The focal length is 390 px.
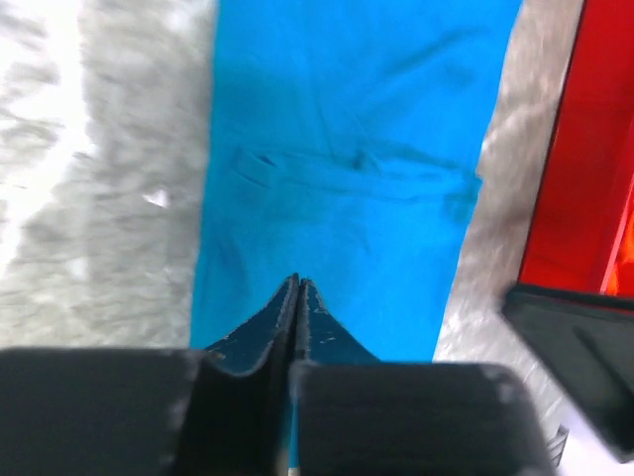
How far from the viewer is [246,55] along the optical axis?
18.6cm

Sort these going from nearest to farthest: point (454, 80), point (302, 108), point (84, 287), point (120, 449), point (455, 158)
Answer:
point (120, 449) → point (84, 287) → point (302, 108) → point (454, 80) → point (455, 158)

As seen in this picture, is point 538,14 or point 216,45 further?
point 538,14

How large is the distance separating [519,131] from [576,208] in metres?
0.087

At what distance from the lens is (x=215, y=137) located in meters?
0.190

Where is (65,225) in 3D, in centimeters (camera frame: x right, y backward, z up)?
(-10.8, -16.6, 0.6)

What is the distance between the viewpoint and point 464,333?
372 millimetres

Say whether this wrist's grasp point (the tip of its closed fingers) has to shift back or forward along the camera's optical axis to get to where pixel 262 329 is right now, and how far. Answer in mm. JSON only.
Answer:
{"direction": "back", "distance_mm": 57}

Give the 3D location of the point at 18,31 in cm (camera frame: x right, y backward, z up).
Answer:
(-10.8, -14.0, 7.6)

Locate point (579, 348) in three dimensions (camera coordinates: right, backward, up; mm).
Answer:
(122, -177, -50)

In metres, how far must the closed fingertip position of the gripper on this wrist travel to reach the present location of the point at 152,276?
0.087

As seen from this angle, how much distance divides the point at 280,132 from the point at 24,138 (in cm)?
11.3

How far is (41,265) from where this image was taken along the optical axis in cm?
16.5

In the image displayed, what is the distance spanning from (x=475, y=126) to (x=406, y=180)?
74 millimetres

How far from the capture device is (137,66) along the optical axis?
163 mm

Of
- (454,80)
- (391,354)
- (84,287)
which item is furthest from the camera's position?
(391,354)

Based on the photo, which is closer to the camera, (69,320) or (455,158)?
(69,320)

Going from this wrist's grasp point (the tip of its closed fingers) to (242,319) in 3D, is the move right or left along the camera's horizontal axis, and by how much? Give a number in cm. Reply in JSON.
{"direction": "left", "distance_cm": 3.6}

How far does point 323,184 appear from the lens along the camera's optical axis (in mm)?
229

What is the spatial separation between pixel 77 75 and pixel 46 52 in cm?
1.2

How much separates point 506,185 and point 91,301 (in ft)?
1.076

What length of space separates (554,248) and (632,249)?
0.230 ft

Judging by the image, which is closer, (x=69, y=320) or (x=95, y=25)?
(x=95, y=25)

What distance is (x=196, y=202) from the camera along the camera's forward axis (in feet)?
0.638

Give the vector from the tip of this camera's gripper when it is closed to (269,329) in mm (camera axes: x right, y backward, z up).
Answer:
(-5, 57, -4)

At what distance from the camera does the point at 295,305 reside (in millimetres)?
113

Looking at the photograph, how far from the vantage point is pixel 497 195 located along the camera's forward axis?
1.110 feet
